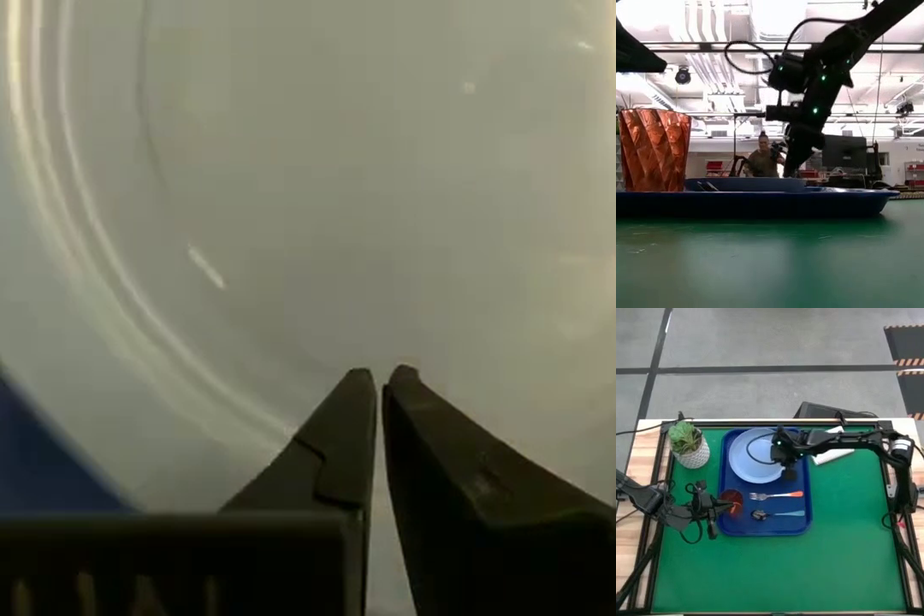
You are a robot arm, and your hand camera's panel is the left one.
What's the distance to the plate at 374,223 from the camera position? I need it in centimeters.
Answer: Estimated at 13.5 cm.
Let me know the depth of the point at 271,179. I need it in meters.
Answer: That's 0.132 m.
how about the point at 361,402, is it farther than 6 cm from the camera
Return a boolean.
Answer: True
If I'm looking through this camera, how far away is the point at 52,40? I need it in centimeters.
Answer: It's roughly 12.1 cm from the lens.
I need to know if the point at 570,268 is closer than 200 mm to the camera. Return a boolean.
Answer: True
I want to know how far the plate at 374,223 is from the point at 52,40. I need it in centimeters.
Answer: 8.1 cm
